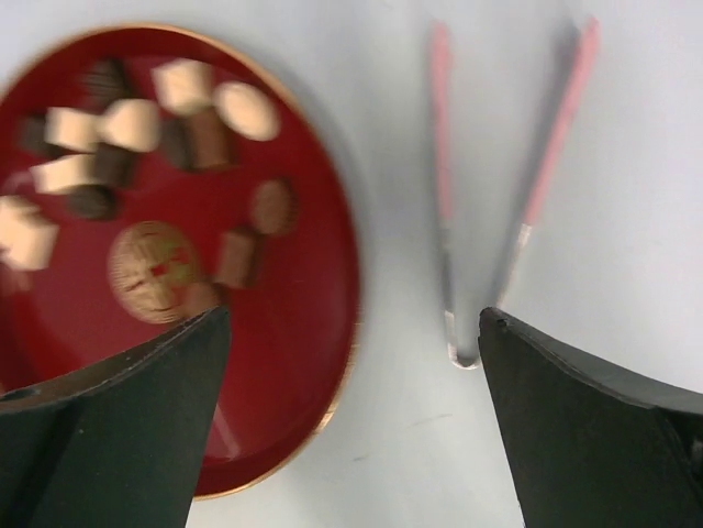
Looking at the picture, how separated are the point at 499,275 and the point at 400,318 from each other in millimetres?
61

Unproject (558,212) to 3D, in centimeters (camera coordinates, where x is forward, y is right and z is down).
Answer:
(22.4, 10.6, -2.8)

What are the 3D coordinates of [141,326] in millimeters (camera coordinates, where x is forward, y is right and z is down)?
(296, -149, 41)

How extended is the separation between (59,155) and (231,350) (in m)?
0.174

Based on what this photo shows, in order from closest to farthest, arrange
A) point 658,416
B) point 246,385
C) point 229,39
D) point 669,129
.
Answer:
point 658,416, point 669,129, point 229,39, point 246,385

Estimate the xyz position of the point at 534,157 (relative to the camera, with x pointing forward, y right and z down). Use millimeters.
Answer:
(223, 93, -57)

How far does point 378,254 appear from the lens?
25.1 centimetres

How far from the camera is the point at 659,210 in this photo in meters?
0.212

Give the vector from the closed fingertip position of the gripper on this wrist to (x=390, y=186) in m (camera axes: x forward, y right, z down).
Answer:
(0.094, 0.020, -0.062)

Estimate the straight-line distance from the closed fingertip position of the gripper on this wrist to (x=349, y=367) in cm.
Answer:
9.7

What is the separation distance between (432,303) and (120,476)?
189 millimetres

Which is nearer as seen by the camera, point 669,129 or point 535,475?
point 535,475

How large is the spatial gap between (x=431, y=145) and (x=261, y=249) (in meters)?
0.117

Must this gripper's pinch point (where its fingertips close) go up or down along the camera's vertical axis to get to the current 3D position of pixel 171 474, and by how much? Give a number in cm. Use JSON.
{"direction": "down", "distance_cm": 3.4}

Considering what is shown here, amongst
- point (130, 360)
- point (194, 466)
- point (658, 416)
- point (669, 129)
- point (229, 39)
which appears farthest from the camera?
point (229, 39)

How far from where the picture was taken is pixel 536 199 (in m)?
0.225

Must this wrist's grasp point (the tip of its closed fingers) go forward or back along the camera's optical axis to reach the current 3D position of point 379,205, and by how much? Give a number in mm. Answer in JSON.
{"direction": "forward", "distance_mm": 97}

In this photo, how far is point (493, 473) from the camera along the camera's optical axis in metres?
0.251

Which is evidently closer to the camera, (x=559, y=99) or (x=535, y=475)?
(x=535, y=475)

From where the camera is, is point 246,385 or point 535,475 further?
point 246,385

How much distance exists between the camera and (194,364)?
0.383 feet

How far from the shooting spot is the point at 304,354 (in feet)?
0.882

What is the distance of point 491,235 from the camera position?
23.4cm

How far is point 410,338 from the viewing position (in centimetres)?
25.3

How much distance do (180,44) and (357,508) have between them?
0.997 feet

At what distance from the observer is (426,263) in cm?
24.5

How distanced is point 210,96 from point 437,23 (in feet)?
0.447
